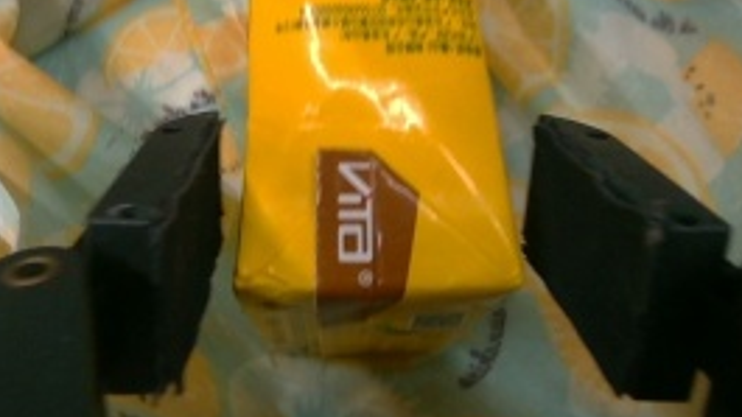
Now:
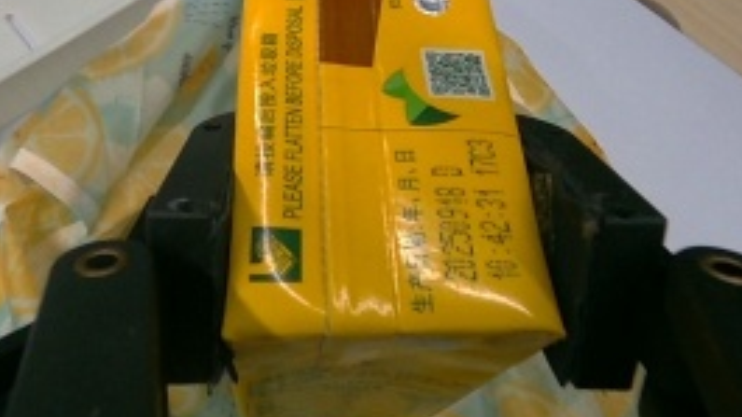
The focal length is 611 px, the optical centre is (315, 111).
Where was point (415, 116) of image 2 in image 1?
moved
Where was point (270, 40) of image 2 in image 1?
moved
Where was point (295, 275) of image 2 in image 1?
moved
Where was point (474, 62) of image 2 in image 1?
moved
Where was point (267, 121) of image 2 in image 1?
moved
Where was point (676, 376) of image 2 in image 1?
on the gripper
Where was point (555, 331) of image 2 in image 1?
on the gripper
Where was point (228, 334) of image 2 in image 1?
on the gripper
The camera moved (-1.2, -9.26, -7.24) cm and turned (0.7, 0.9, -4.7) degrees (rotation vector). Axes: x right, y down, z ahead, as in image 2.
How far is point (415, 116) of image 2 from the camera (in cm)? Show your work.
In image 1: it moved, so can't triangulate
Depth by eye: about 8.5 cm
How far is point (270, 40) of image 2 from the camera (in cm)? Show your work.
In image 1: it moved, so can't triangulate
Depth by eye: about 9.2 cm
